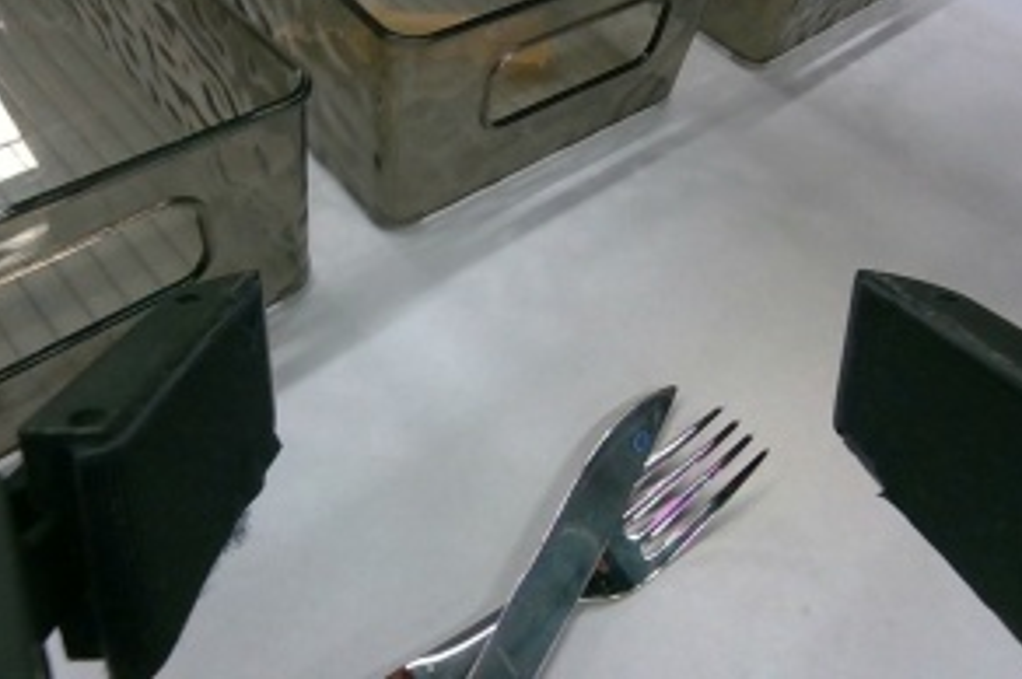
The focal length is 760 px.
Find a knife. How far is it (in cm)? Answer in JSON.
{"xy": [551, 586], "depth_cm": 18.5}
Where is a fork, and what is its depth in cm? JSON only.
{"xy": [663, 519], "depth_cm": 20.4}
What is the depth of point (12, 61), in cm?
27.8
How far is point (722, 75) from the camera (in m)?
0.343
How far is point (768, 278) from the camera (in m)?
0.267
